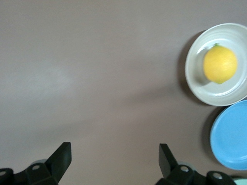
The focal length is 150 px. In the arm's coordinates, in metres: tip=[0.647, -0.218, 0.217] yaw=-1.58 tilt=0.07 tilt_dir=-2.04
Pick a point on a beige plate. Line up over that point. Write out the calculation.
Beige plate: pixel (193, 73)
Going straight down, the gripper lands at: (115, 108)
Error right in the picture ~ 0.196 m
Error up in the picture ~ 0.085 m
Picture right, in the arm's axes = (cos(yaw), sin(yaw)) = (cos(-1.58), sin(-1.58)) = (-0.009, -1.000)
Picture up, in the arm's axes = (-sin(yaw), cos(yaw)) = (1.000, -0.009)
Move = error right * picture right + error up * picture up = 0.196 * (-0.009, -1.000) + 0.085 * (1.000, -0.009) = (0.083, -0.197) m
Target = tip + move = (0.647, -0.218) + (0.083, -0.197) = (0.730, -0.415) m
Length of the move = sqrt(0.083**2 + (-0.197)**2) = 0.214 m
Already lined up (within 0.02 m)? 0.214 >= 0.02, so no
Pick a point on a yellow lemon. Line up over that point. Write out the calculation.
Yellow lemon: pixel (220, 64)
Going straight down, the gripper lands at: (115, 108)
Error right in the picture ~ 0.227 m
Error up in the picture ~ 0.102 m
Picture right, in the arm's axes = (cos(yaw), sin(yaw)) = (cos(-1.58), sin(-1.58)) = (-0.009, -1.000)
Picture up, in the arm's axes = (-sin(yaw), cos(yaw)) = (1.000, -0.009)
Move = error right * picture right + error up * picture up = 0.227 * (-0.009, -1.000) + 0.102 * (1.000, -0.009) = (0.100, -0.228) m
Target = tip + move = (0.647, -0.218) + (0.100, -0.228) = (0.747, -0.446) m
Length of the move = sqrt(0.100**2 + (-0.228)**2) = 0.249 m
Already lined up (within 0.02 m)? 0.249 >= 0.02, so no
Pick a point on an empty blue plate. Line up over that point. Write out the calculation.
Empty blue plate: pixel (232, 138)
Going straight down, the gripper lands at: (115, 108)
Error right in the picture ~ 0.318 m
Error up in the picture ~ -0.096 m
Picture right, in the arm's axes = (cos(yaw), sin(yaw)) = (cos(-1.58), sin(-1.58)) = (-0.009, -1.000)
Picture up, in the arm's axes = (-sin(yaw), cos(yaw)) = (1.000, -0.009)
Move = error right * picture right + error up * picture up = 0.318 * (-0.009, -1.000) + (-0.096) * (1.000, -0.009) = (-0.099, -0.317) m
Target = tip + move = (0.647, -0.218) + (-0.099, -0.317) = (0.548, -0.535) m
Length of the move = sqrt((-0.099)**2 + (-0.317)**2) = 0.332 m
Already lined up (within 0.02 m)? 0.332 >= 0.02, so no
